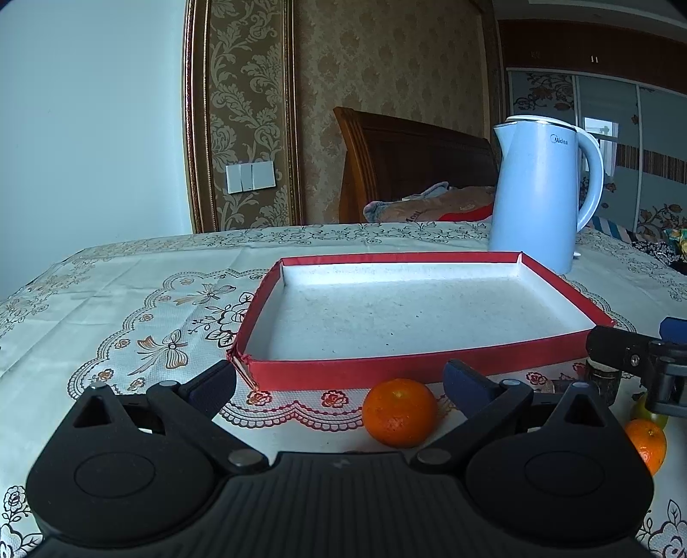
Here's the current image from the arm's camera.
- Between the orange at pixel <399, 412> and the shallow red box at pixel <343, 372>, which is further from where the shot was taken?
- The shallow red box
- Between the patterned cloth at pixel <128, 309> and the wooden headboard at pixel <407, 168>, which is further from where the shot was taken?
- The wooden headboard
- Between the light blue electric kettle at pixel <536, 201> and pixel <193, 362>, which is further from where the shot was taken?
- The light blue electric kettle at pixel <536, 201>
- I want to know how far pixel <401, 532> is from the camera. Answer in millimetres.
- 38 mm
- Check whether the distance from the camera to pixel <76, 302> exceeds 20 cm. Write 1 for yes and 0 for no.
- 1
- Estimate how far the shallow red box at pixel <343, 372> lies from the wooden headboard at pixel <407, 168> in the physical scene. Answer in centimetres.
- 139.9 cm
